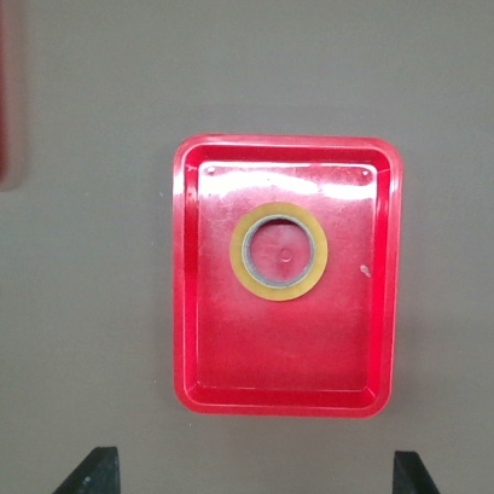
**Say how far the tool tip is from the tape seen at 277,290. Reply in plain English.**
38.0 centimetres.

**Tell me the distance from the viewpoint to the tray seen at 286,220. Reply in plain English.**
The tray seen at 286,220 sits about 57.3 centimetres away.

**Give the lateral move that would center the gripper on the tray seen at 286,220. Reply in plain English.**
0.9 centimetres to the right, more or less.

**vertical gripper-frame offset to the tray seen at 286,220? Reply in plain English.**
Offset is 9.9 centimetres up.

